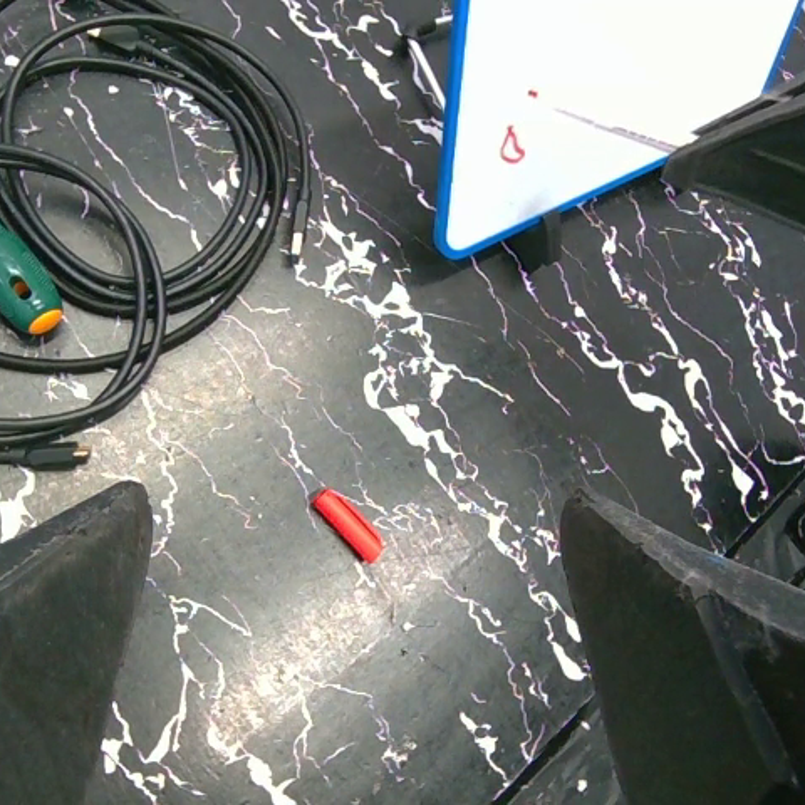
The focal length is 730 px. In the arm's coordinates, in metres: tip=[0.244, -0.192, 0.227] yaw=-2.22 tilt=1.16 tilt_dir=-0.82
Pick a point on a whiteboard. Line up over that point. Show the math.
Whiteboard: pixel (572, 67)
Going straight down, the gripper lands at: (195, 553)
Offset right in the picture ≈ 0.159 m
Offset up in the picture ≈ 0.239 m
Picture right, in the arm's axes = (cos(yaw), sin(yaw)) = (cos(-2.22), sin(-2.22)) = (-0.605, -0.797)
Picture up, in the arm's axes = (-sin(yaw), cos(yaw)) = (0.797, -0.605)
Move = offset right · picture right + offset up · picture up = 0.159 · (-0.605, -0.797) + 0.239 · (0.797, -0.605) = (0.094, -0.271) m
Target = tip + move = (0.244, -0.192) + (0.094, -0.271) = (0.338, -0.463) m
Length of the move = √(0.094² + (-0.271)²) = 0.287 m
Lined up before the move (within 0.02 m)? 0.287 ≥ 0.02, so no
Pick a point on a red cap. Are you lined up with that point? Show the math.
Red cap: pixel (339, 512)
Going straight down, the gripper lands at: (195, 553)
Offset right in the picture ≈ 0.067 m
Offset up in the picture ≈ 0.021 m
Picture right, in the arm's axes = (cos(yaw), sin(yaw)) = (cos(-2.22), sin(-2.22)) = (-0.605, -0.797)
Picture up, in the arm's axes = (-sin(yaw), cos(yaw)) = (0.797, -0.605)
Move = offset right · picture right + offset up · picture up = 0.067 · (-0.605, -0.797) + 0.021 · (0.797, -0.605) = (-0.024, -0.066) m
Target = tip + move = (0.244, -0.192) + (-0.024, -0.066) = (0.220, -0.258) m
Length of the move = √((-0.024)² + (-0.066)²) = 0.070 m
Lined up (within 0.02 m)? 0.070 ≥ 0.02, so no
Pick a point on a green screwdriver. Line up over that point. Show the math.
Green screwdriver: pixel (9, 275)
Going straight down, the gripper lands at: (195, 553)
Offset right in the picture ≈ -0.090 m
Offset up in the picture ≈ 0.114 m
Picture right, in the arm's axes = (cos(yaw), sin(yaw)) = (cos(-2.22), sin(-2.22)) = (-0.605, -0.797)
Picture up, in the arm's axes = (-sin(yaw), cos(yaw)) = (0.797, -0.605)
Move = offset right · picture right + offset up · picture up = -0.090 · (-0.605, -0.797) + 0.114 · (0.797, -0.605) = (0.145, 0.003) m
Target = tip + move = (0.244, -0.192) + (0.145, 0.003) = (0.389, -0.189) m
Length of the move = √(0.145² + 0.003²) = 0.145 m
Lined up before the move (within 0.02 m)? 0.145 ≥ 0.02, so no
